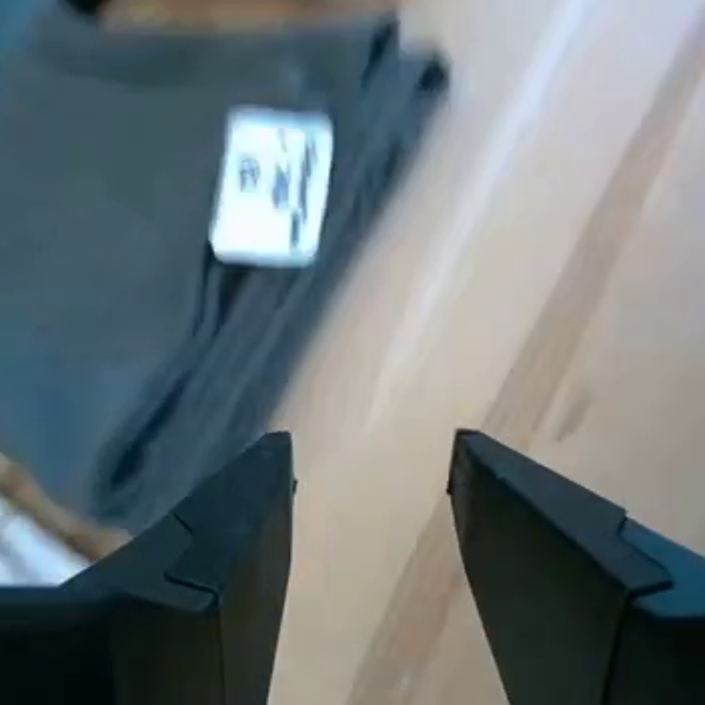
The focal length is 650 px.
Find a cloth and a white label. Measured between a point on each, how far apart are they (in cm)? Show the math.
Cloth: at (99, 345), depth ≈ 22.8 cm
White label: at (277, 165), depth ≈ 21.9 cm
Offset across the image ≈ 8.8 cm
Depth offset = 22.8 - 21.9 = 0.9 cm
Total distance = sqrt(offset across the image^2 + depth offset^2) = sqrt(8.8^2 + 0.9^2) = 8.8 cm
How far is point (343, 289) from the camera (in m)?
0.224
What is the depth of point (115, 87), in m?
0.290
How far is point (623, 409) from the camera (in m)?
0.169
